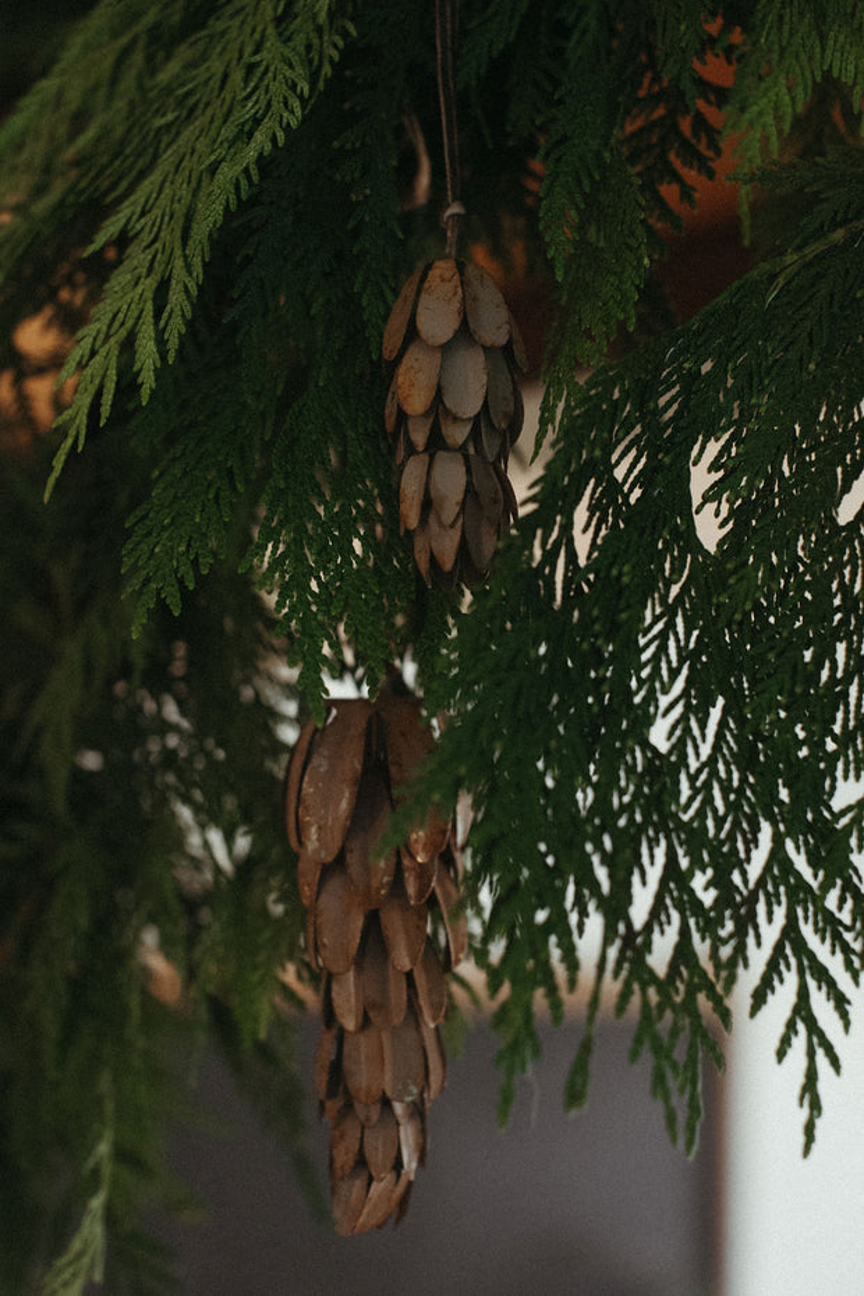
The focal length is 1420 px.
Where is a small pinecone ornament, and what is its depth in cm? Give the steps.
Position in the image: (374, 946)
Edge pixels: (361, 700), (382, 1222)
Size in the image = sqrt((382 - 361)**2 + (1222 - 700)**2) = 522 px
Physical size ~ 12.7 cm
Distance from the camera = focal length * physical size / size in the image = 1420 * 12.7 / 522 = 34.5 cm
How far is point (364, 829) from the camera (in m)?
0.344
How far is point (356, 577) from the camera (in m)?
0.329
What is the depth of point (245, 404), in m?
0.352
